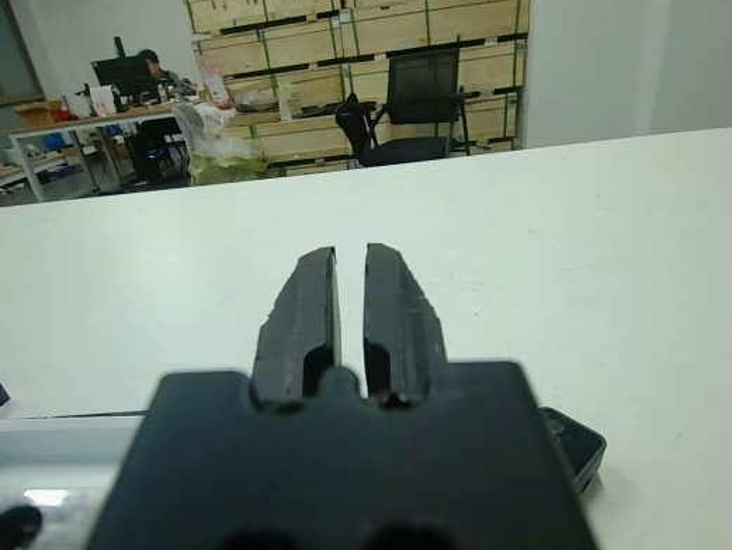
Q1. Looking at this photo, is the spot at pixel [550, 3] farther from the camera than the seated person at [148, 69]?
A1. no

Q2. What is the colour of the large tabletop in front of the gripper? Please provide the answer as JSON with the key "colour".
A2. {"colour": "white"}

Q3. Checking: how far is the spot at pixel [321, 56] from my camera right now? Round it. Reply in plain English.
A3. 2.7 m.

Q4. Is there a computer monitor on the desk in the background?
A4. Yes, a monitor stands on the desk in the background.

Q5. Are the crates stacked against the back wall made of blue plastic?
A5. No, they appear to be wooden.

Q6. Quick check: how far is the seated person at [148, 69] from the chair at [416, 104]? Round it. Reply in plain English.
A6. I'd say 2.6 m.

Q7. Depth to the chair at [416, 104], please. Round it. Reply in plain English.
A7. 2.4 m or so.

